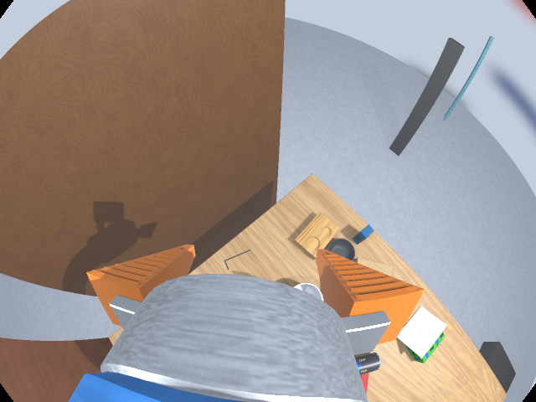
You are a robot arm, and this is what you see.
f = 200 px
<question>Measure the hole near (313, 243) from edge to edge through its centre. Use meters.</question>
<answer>0.037 m</answer>
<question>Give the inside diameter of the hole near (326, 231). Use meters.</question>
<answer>0.030 m</answer>
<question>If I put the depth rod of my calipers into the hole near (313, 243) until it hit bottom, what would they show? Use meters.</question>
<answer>0.005 m</answer>
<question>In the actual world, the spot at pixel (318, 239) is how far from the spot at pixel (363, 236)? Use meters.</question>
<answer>0.120 m</answer>
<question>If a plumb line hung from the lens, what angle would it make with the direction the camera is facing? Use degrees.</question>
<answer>27°</answer>
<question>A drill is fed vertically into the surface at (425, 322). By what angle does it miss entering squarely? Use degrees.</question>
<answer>37°</answer>
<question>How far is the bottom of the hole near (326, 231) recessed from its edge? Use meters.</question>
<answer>0.004 m</answer>
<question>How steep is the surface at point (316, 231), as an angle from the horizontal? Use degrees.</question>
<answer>1°</answer>
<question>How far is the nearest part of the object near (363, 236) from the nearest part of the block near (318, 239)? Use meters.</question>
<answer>0.049 m</answer>
